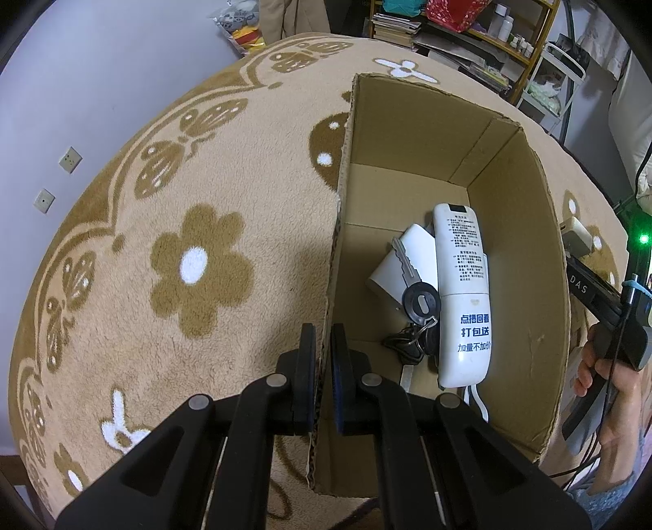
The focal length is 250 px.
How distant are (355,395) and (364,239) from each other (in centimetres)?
15.6

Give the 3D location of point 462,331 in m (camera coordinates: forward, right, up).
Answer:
(0.150, 0.096, -0.045)

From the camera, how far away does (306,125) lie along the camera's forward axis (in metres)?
0.258

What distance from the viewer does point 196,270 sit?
209 millimetres

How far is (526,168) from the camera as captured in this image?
0.442 ft

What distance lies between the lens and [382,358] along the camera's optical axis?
7.31 inches

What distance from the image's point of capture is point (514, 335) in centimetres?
14.2

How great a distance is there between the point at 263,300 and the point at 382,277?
0.312ft

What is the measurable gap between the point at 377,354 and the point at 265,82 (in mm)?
393

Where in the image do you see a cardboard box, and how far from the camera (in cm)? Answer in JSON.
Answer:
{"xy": [407, 130], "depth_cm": 17.7}

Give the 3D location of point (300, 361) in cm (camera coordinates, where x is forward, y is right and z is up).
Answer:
(9.0, -0.8, -3.6)

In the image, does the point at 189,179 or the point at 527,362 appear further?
the point at 189,179

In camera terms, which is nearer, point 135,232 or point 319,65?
point 135,232

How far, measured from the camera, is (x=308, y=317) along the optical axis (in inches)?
7.67

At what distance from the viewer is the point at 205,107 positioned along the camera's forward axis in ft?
0.970

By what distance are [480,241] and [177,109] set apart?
46.0cm

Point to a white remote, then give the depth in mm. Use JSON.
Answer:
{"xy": [465, 285], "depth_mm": 159}

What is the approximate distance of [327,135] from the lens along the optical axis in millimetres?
252

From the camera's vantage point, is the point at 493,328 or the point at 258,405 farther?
the point at 493,328
